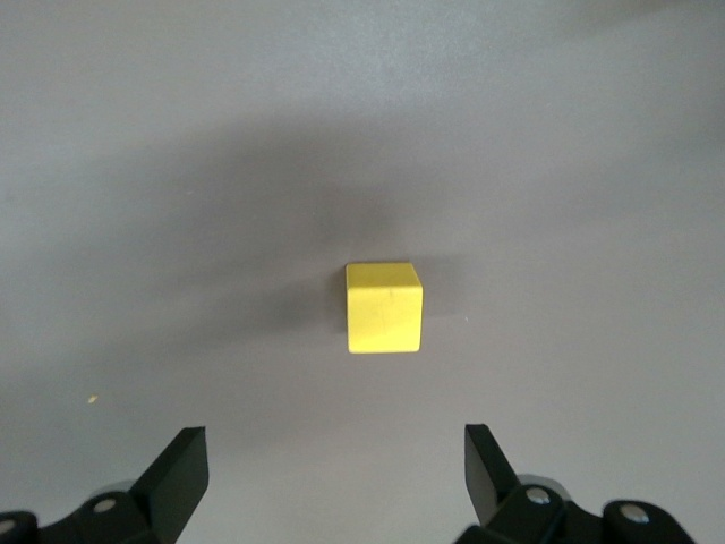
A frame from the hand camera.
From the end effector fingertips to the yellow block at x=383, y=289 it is 135 millimetres.
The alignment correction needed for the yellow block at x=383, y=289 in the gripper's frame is 24 millimetres right and 35 millimetres up.
